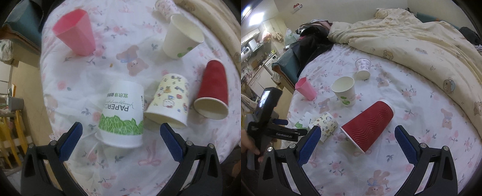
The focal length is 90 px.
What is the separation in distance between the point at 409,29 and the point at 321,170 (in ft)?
2.971

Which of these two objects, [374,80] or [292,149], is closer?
[292,149]

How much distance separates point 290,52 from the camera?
0.426 metres

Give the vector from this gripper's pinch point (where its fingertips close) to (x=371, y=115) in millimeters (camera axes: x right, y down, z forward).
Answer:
(28, -3, 72)

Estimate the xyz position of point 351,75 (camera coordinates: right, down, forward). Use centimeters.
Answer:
(-2.6, -10.7, 40.0)

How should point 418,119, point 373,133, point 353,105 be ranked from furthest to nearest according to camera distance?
1. point 353,105
2. point 418,119
3. point 373,133

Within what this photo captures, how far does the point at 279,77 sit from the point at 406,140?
917 millimetres

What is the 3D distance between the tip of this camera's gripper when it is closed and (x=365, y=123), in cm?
6.2

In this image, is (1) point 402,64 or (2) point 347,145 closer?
(2) point 347,145

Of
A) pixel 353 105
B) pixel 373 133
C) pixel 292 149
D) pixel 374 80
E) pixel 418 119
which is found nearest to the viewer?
pixel 292 149

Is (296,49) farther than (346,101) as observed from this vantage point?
Yes

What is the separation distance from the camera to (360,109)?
0.957 feet

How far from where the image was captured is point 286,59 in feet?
1.316

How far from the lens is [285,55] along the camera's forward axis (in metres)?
0.391

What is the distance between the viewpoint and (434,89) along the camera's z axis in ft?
0.770

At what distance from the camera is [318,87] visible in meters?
0.405

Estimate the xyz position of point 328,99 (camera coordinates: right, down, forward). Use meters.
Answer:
(-0.114, -0.004, 0.350)

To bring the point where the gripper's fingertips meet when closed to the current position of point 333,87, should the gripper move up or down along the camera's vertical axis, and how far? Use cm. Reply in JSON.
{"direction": "up", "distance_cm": 7.2}

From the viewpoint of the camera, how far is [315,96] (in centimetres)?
37.8

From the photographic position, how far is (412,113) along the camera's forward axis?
0.757 ft

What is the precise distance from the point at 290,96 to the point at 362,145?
165.9cm

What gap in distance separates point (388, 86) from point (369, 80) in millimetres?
80

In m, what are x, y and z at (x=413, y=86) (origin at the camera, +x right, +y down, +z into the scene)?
(0.187, -0.047, 0.269)

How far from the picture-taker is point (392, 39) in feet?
1.163

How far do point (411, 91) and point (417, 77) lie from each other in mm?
77

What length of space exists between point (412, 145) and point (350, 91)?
21.1 cm

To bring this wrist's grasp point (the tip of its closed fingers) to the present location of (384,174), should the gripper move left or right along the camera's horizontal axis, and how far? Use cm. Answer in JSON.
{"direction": "right", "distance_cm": 6.3}
